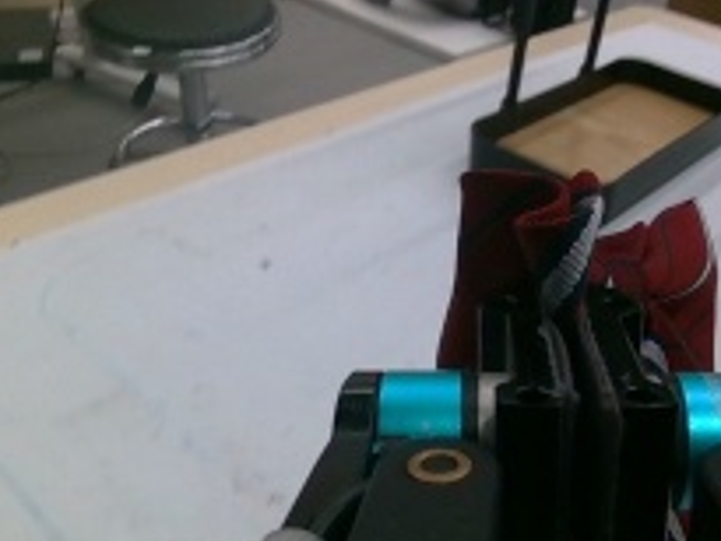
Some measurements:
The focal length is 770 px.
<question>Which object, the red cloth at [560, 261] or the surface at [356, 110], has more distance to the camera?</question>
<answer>The surface at [356, 110] is deeper.</answer>
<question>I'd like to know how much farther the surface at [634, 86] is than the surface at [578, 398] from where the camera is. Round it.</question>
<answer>Around 48 cm, I think.</answer>
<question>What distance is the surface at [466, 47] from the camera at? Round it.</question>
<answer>That's 232 cm.</answer>
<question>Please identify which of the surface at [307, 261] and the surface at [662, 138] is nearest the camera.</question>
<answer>The surface at [307, 261], it seems.</answer>
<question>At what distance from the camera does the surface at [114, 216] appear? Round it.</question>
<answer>I'd say 43 cm.</answer>
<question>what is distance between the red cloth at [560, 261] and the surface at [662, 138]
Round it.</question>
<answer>Around 44 cm, point to point.</answer>
